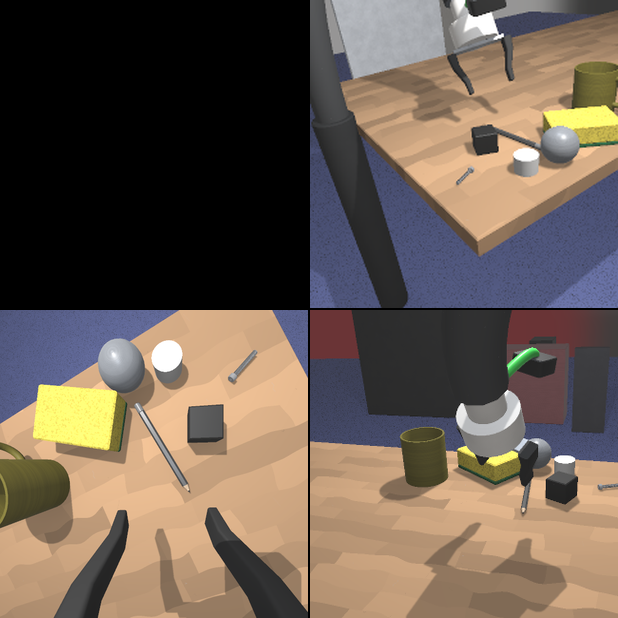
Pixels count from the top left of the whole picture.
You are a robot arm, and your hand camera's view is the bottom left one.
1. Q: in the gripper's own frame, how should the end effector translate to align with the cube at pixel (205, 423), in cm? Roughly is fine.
right 5, then up 7
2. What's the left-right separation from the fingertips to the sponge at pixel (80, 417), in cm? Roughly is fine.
left 10
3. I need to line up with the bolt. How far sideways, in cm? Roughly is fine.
right 10
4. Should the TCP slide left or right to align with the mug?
left
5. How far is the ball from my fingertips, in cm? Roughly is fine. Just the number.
16
